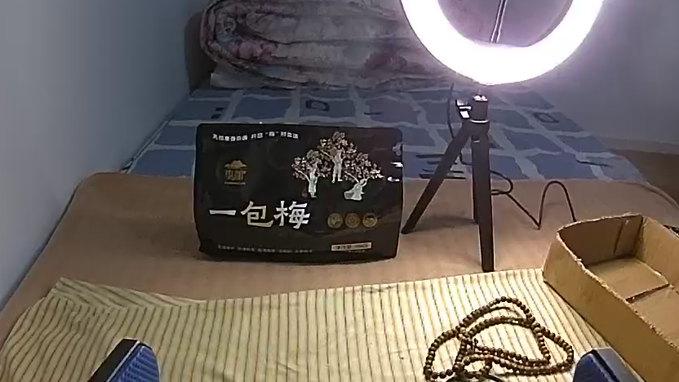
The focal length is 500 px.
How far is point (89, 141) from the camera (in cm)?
69.6
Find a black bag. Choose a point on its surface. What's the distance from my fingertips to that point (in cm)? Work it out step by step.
Where the fingertips would meet: at (358, 336), depth ≈ 13.1 cm
Black bag: at (278, 193), depth ≈ 55.0 cm
Forward = object depth - fingertip depth = 55.0 - 13.1 = 41.9 cm
Right of the fingertips ≈ -8.9 cm
Down from the fingertips ≈ -4.8 cm
Straight-line distance = √(forward² + right² + down²) = √(41.9² + (-8.9)² + (-4.8)²) = 43.1 cm
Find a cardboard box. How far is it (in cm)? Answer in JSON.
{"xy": [677, 317], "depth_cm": 48.2}
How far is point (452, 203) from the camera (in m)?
0.725
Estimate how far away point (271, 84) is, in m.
1.284
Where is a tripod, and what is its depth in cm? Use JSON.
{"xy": [473, 130], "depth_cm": 56.0}
